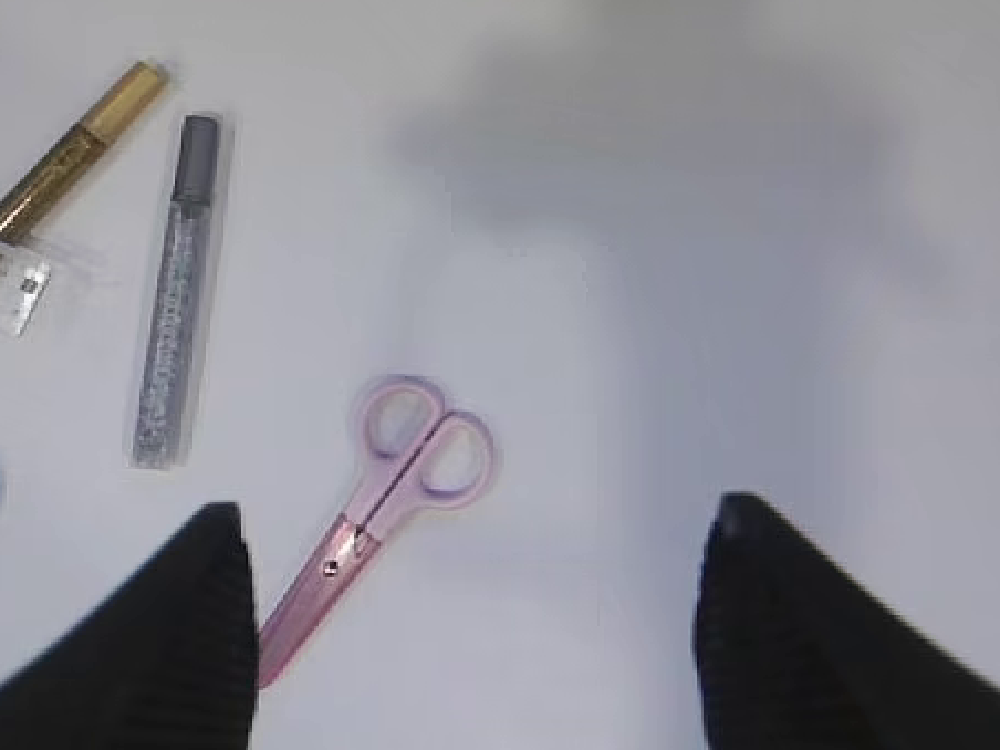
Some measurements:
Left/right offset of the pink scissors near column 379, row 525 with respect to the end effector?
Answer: left by 2.8 cm
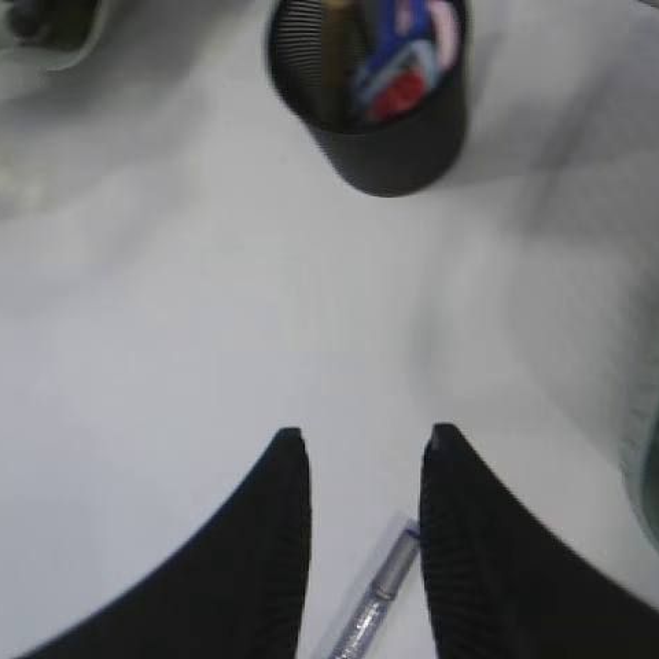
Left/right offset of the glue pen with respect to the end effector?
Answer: right by 1.2 cm
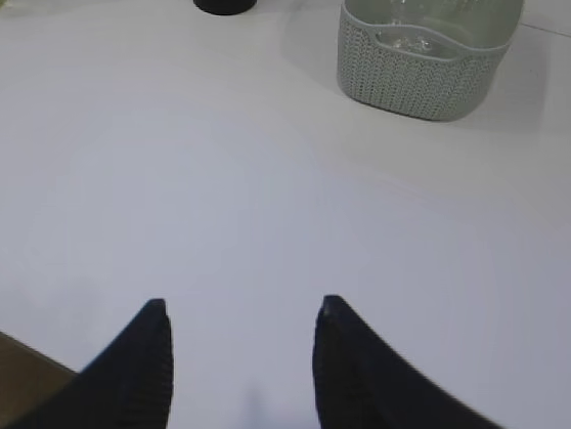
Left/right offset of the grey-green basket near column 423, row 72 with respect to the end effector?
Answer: right by 16.5 cm
